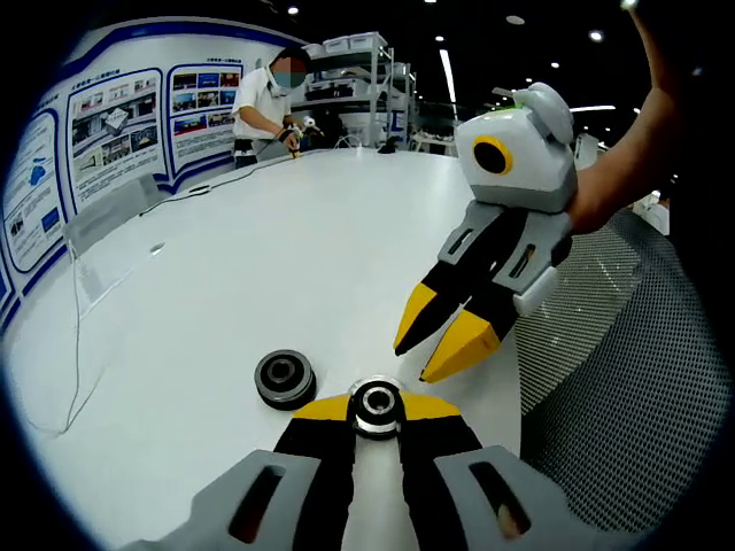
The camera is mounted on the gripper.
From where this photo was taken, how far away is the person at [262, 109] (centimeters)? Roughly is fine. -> 110
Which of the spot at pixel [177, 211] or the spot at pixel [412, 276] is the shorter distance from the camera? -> spot at pixel [412, 276]
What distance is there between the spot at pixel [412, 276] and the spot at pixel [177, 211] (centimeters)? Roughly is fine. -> 71
